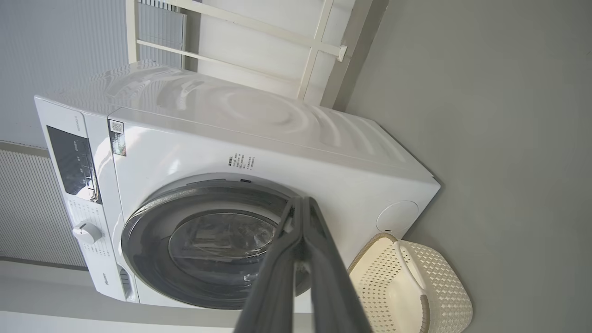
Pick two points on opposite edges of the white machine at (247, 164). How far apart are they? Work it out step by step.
Actual size ≈ 85.0 cm
Endpoints: (72, 224), (375, 122)
Apparent size = √((375 − 72)² + (224 − 122)²) = 320 px
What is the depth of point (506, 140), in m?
0.402
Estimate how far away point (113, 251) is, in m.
0.519
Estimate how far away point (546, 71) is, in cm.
35.1
